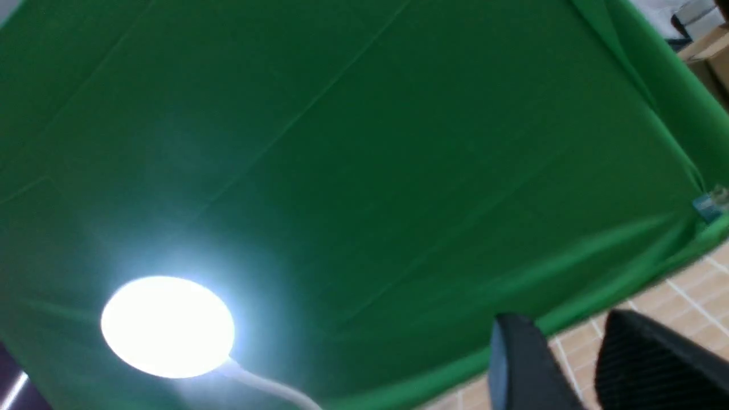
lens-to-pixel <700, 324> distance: 49 cm.
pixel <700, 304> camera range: 51 cm.
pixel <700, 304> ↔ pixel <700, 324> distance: 3 cm.
